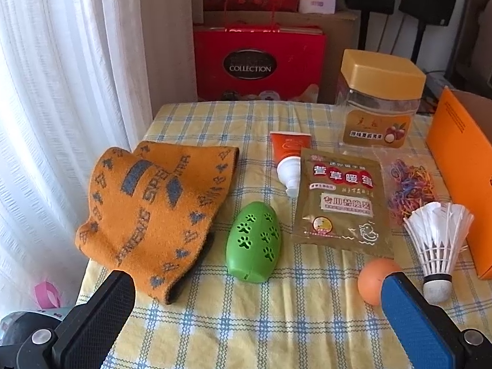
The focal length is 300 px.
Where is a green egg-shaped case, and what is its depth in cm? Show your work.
Position in the image: (253, 248)
Edges: (228, 236), (280, 246)
Size in the image = √((280 − 228)² + (246 − 236)²) = 53 px
Actual size ≈ 4.4 cm
Depth = focal length × actual size / size in the image = 300 × 4.4 / 53 = 24.9 cm
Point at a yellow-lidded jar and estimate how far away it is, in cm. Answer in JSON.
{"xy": [380, 87], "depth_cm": 27.6}
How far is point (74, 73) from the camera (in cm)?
29.6
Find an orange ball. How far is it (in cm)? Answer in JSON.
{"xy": [374, 270], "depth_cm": 20.9}
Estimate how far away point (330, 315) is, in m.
0.213
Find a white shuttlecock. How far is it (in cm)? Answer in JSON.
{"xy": [438, 227], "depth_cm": 22.0}
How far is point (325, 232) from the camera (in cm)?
23.6
